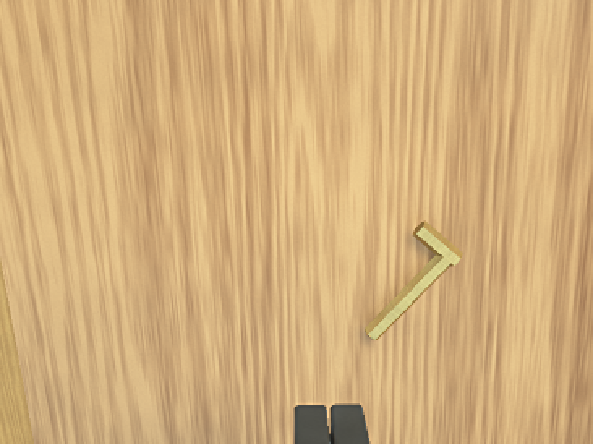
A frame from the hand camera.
Question: Fingertip proximity: the hex key or the spot at pixel x=238, y=428? Answer in a sentence.
Answer: Of the two candidates, the hex key and the spot at pixel x=238, y=428, the one nearest the TCP is the hex key.

Question: What move in the gripper's own frame would carry the fingertips to the spot at pixel x=491, y=59? Answer in a sentence.
Answer: The arm brings its fingertips to the spot at pixel x=491, y=59 by translating the gripper 6.2cm to the right, 9.4cm up and 10.4cm forward.

